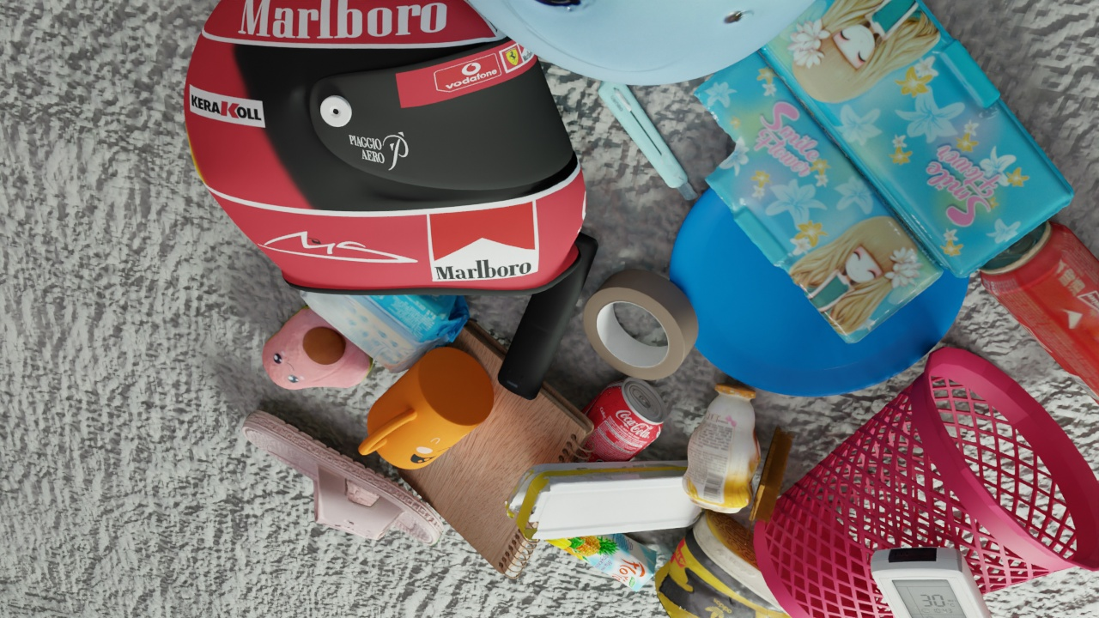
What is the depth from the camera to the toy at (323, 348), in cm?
76.0
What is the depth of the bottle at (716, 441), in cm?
69.6
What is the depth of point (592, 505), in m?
0.687
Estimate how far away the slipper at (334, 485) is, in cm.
82.4
